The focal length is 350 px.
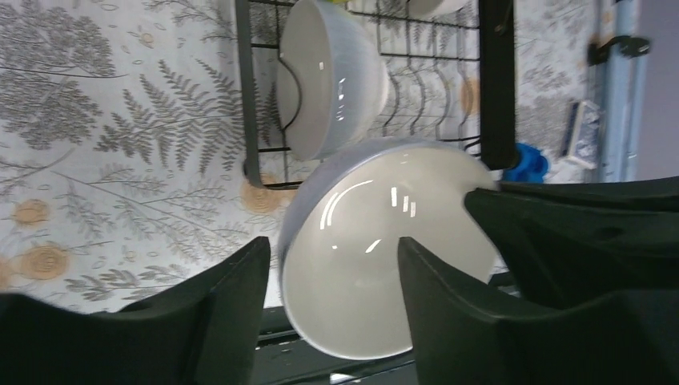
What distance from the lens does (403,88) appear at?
15.30 inches

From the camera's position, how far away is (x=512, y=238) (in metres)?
0.158

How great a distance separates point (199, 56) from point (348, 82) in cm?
15.5

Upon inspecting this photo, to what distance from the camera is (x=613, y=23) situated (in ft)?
1.675

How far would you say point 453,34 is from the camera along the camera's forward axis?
415 millimetres

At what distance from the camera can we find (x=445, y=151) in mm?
158

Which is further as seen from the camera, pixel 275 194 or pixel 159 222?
pixel 275 194

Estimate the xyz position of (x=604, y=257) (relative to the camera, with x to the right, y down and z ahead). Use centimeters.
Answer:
(8.8, 2.1, 11.4)

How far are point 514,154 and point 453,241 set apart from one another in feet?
0.763

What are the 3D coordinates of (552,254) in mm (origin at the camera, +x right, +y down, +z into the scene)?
(86, 24, 139)

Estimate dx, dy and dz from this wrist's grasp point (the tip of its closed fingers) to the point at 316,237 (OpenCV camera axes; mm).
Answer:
(-11, 3, 33)

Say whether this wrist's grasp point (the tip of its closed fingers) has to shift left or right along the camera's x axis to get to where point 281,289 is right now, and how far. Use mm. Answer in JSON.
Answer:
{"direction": "left", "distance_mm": 23}

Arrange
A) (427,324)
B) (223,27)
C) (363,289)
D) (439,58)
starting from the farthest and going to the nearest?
(439,58), (223,27), (363,289), (427,324)

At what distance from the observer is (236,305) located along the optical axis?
0.097 metres

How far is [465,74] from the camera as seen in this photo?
16.78 inches

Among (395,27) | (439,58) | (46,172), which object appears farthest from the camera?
(439,58)

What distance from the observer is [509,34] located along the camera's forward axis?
0.366m

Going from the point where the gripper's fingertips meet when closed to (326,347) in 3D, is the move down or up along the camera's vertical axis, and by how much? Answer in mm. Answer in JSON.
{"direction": "down", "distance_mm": 53}

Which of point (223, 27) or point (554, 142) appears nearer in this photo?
point (223, 27)

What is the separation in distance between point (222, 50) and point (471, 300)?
305 mm

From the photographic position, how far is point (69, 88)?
0.853 feet

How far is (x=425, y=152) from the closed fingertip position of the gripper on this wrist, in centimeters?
5.9

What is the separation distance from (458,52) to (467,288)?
0.403m

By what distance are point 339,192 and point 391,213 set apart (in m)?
0.035

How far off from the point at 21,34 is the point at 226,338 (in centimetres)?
29.8

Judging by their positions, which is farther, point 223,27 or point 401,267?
point 223,27

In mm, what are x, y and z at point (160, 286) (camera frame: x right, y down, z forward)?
(-157, 79, 298)
